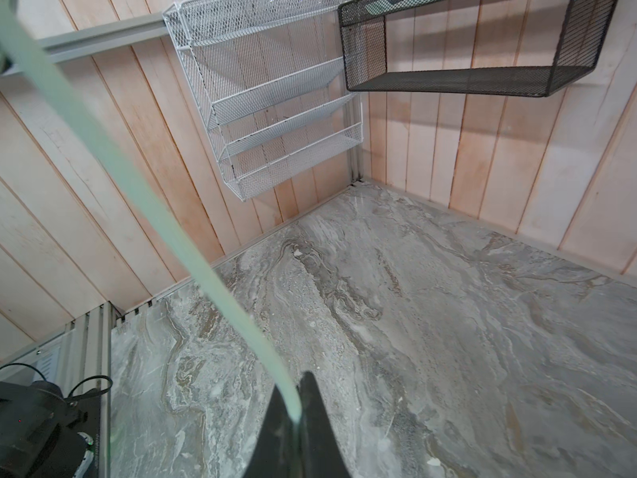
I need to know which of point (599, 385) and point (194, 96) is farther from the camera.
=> point (194, 96)
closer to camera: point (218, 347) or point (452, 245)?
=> point (218, 347)
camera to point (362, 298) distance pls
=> 47.2 cm
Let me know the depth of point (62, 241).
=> 48.5 cm
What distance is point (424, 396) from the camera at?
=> 34.8 cm
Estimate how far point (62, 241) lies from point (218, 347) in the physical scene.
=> 38.0 cm
